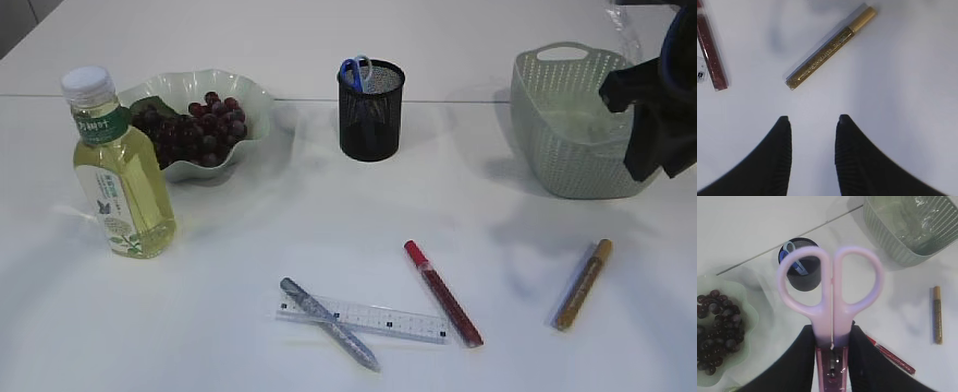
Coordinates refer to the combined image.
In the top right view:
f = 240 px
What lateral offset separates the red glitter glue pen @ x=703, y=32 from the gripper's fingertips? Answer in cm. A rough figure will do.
left: 12
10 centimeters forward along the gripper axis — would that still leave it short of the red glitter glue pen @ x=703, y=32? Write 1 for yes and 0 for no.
1
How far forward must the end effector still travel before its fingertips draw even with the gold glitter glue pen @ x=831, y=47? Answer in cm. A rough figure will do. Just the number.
16
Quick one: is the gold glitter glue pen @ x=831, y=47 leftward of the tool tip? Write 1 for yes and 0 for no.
0
